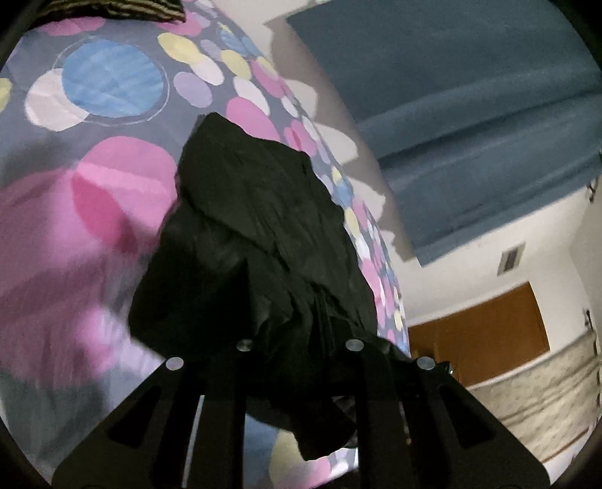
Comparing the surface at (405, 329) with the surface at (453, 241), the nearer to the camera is the surface at (405, 329).
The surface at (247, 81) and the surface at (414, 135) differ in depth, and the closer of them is the surface at (247, 81).
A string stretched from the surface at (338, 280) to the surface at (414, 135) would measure 27.3 in.
